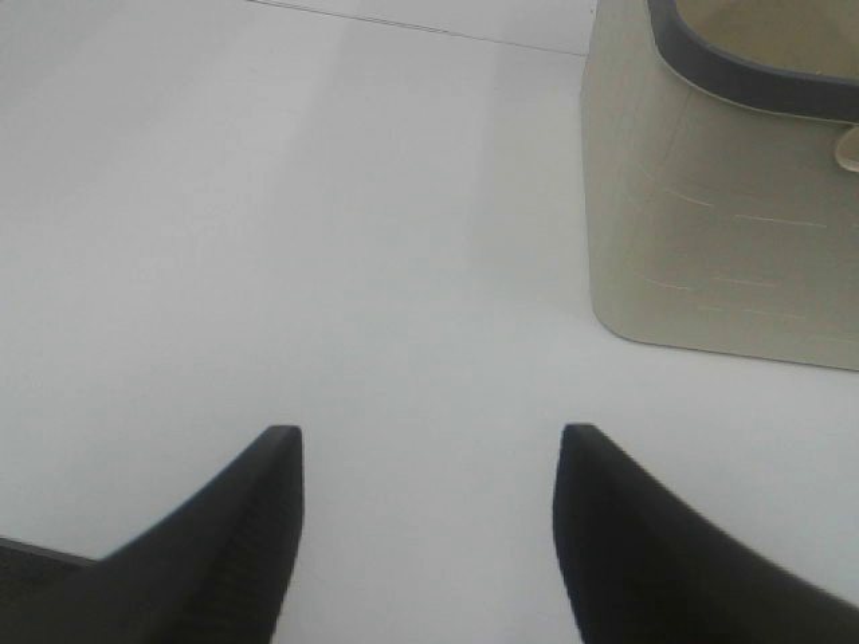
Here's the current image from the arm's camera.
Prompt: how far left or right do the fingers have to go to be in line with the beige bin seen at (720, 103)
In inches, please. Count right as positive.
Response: 5.2

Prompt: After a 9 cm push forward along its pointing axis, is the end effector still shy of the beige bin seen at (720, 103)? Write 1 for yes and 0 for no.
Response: 1

